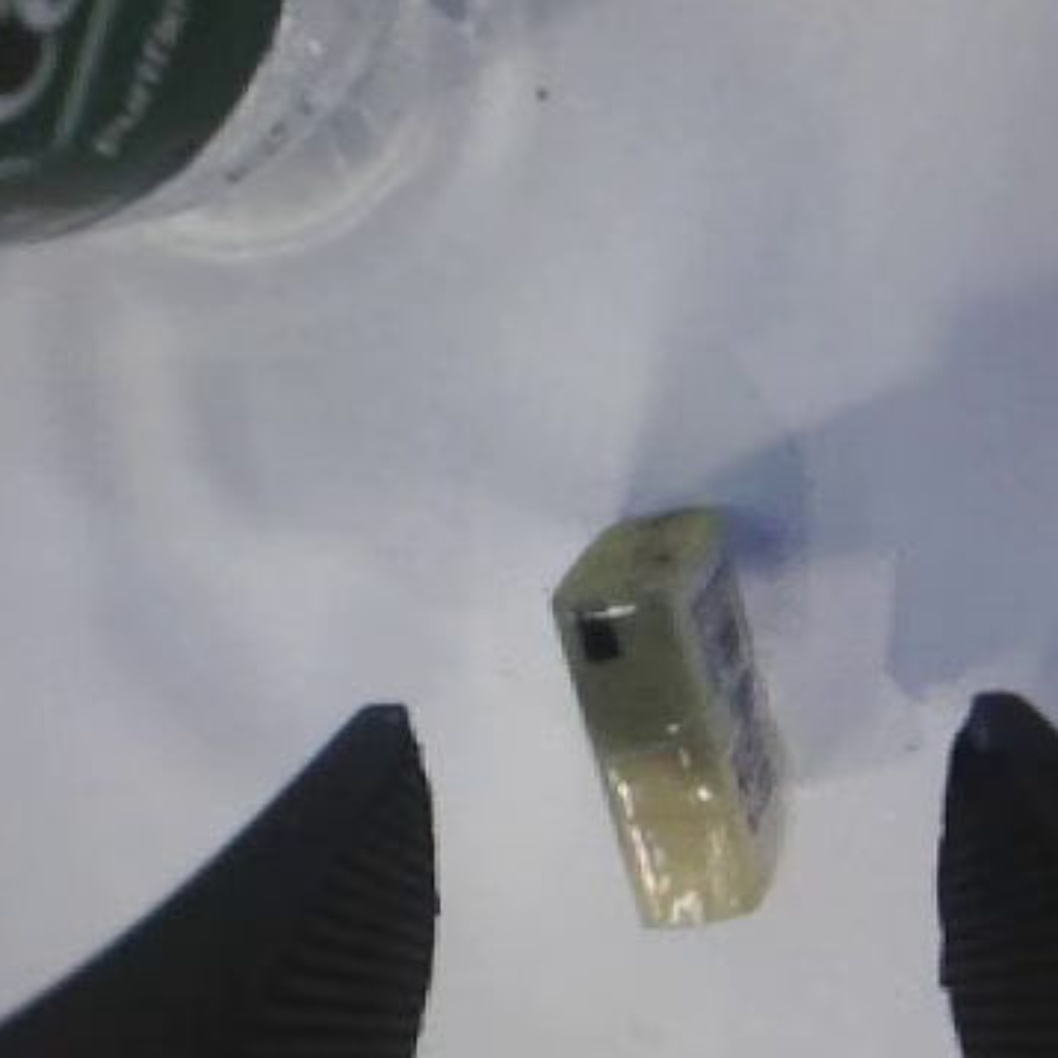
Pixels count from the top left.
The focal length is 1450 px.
* **the eraser at (675, 719) overall length:** 0.038 metres
* **lens-to-eraser at (675, 719) distance:** 0.126 metres
